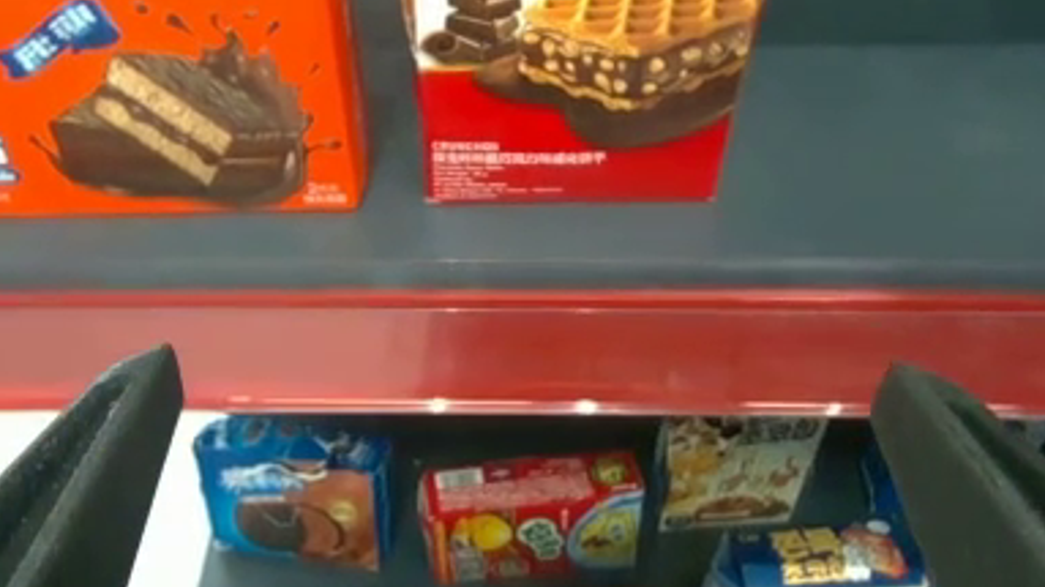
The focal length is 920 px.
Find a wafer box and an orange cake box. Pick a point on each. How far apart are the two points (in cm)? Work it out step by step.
Wafer box: pixel (579, 31), depth ≈ 24.9 cm
Orange cake box: pixel (113, 72), depth ≈ 25.9 cm
Offset in the image plane ≈ 13.1 cm
Depth offset = 25.9 - 24.9 = 1.0 cm
Total distance = √(offset in the image plane² + depth offset²) = √(13.1² + 1.0²) = 13.1 cm
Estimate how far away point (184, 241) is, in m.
0.290
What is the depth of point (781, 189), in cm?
30.1
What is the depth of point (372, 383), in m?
0.287
